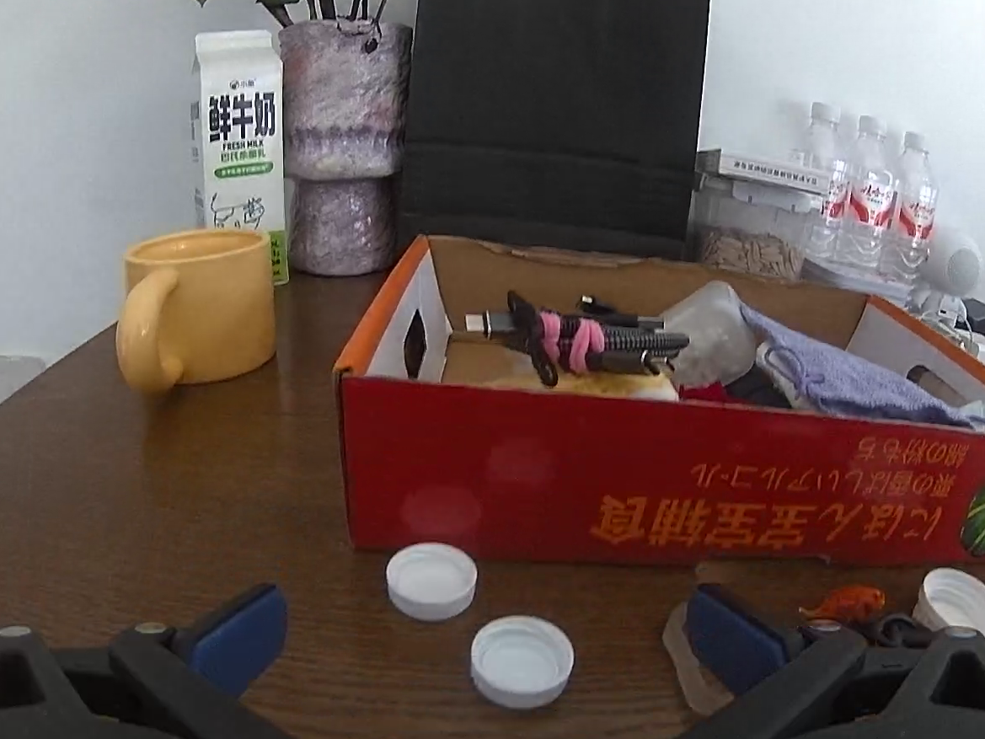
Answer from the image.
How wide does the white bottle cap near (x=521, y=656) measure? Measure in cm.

3.0

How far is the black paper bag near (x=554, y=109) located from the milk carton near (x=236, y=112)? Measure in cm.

26.7

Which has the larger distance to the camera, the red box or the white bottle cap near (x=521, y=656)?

red box

